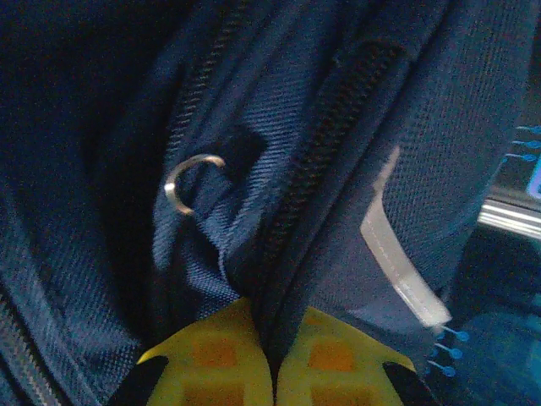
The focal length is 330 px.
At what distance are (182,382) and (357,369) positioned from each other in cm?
3.2

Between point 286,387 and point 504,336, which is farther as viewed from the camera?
point 504,336

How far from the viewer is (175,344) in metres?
0.068

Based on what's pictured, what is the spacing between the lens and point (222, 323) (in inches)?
2.88

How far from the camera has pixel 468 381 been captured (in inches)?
24.29

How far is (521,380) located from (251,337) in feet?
2.464

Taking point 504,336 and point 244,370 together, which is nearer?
point 244,370

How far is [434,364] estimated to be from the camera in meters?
0.649

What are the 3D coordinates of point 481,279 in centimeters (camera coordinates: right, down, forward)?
(44.5, 16.2, 68.8)

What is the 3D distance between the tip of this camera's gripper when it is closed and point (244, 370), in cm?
3.5

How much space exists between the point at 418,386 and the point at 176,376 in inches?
1.63

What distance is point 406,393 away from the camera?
5.3 cm

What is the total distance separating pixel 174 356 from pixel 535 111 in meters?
0.598

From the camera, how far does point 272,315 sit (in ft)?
0.225

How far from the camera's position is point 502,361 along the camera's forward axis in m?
0.611

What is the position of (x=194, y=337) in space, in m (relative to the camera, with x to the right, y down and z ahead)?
(-0.016, 0.028, 0.069)

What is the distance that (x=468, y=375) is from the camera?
0.621 meters

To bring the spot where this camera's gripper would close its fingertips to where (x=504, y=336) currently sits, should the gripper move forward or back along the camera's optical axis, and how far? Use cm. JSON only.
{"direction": "forward", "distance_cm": 53.4}

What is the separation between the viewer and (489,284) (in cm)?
67.8

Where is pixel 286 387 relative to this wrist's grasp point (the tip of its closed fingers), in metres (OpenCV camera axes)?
(0.001, -0.003, -0.038)

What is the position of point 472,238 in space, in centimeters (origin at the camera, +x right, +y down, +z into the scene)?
(45.3, 8.2, 73.3)

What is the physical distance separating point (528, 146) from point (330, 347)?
0.636 m
